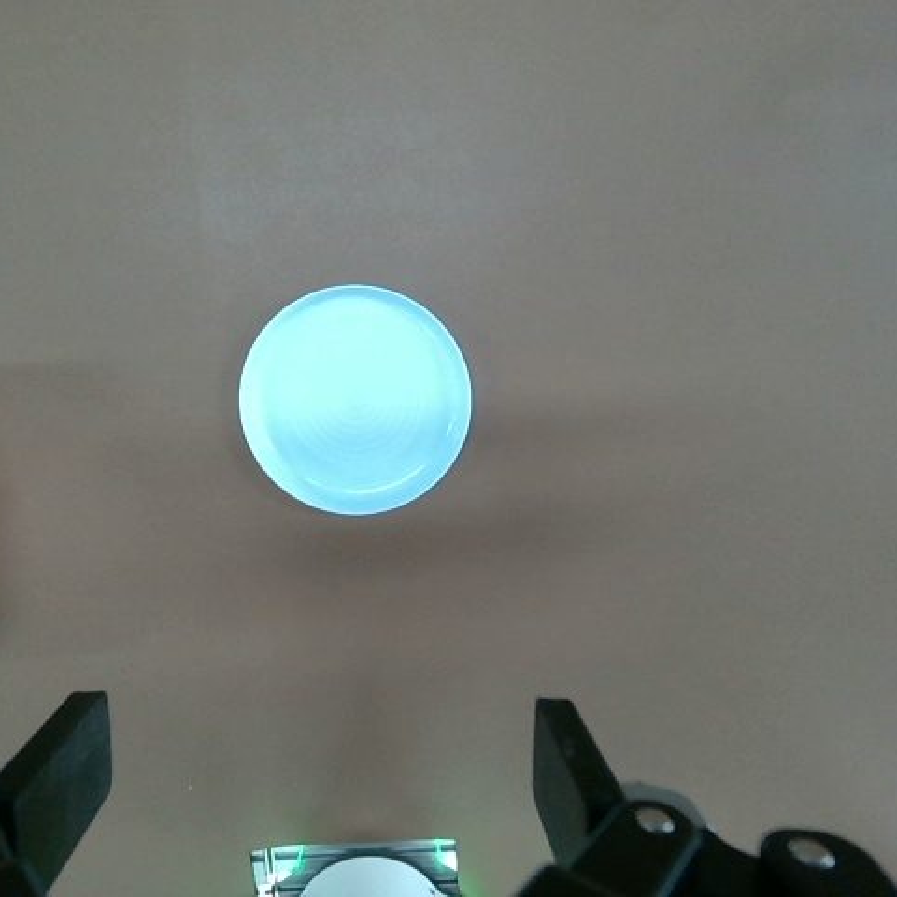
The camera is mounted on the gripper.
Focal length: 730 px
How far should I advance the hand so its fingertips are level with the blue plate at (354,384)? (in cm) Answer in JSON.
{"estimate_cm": 43.7}
